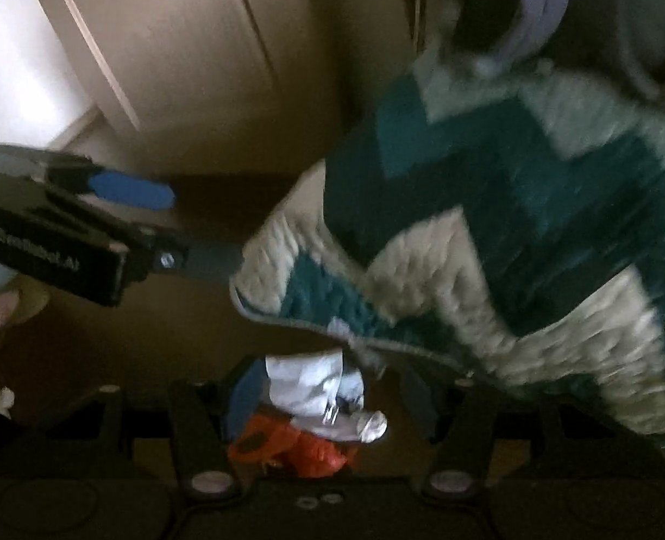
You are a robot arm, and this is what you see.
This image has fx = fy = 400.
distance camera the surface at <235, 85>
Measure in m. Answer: around 0.836 m
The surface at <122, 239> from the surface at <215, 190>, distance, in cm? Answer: around 97.5 cm
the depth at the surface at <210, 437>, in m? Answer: around 0.070 m
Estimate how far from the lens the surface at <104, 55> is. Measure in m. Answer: around 0.835 m
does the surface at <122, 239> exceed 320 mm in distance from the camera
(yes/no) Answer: no
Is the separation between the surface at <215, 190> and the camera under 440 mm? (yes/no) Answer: no
